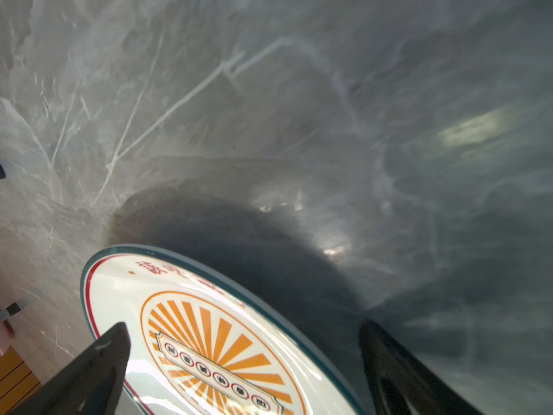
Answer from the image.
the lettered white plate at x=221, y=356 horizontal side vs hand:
Left.
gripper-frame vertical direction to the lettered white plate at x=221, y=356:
Down.
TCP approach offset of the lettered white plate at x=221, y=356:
0.023 m.
